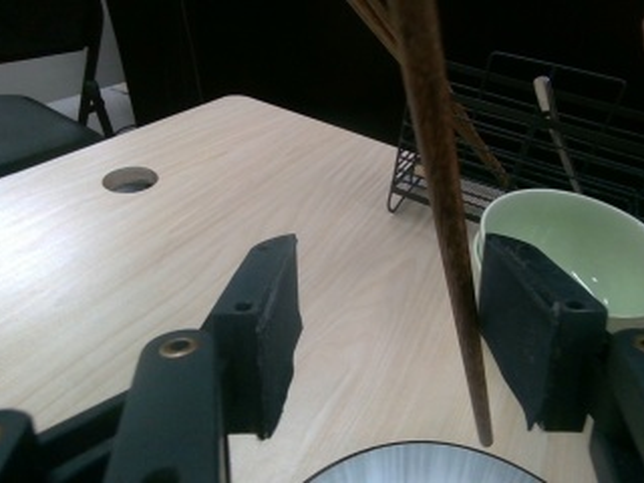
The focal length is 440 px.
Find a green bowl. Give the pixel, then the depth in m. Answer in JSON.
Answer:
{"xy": [578, 246], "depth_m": 0.309}

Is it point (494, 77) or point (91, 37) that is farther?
point (91, 37)

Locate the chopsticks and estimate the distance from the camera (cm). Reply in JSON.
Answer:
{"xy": [445, 202], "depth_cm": 7.3}

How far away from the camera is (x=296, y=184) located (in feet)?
1.489

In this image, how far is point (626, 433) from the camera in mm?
62

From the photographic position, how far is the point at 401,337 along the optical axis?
30.5 centimetres

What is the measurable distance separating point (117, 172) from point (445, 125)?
17.33 inches

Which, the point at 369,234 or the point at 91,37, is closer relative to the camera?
the point at 369,234

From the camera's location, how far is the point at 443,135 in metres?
0.065

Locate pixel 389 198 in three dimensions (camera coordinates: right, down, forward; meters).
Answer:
(0.066, -0.042, 0.423)

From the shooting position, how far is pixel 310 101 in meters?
1.313

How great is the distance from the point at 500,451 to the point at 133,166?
41.1cm

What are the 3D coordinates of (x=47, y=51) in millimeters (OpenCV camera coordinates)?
(-517, -360, 852)

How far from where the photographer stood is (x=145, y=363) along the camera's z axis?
6.4cm

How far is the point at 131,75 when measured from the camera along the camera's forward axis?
4.495 feet

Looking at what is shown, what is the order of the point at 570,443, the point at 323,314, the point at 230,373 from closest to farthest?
1. the point at 230,373
2. the point at 570,443
3. the point at 323,314

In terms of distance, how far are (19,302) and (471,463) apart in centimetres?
29.9

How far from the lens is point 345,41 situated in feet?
3.748

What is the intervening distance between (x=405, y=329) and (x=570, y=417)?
24.1 centimetres
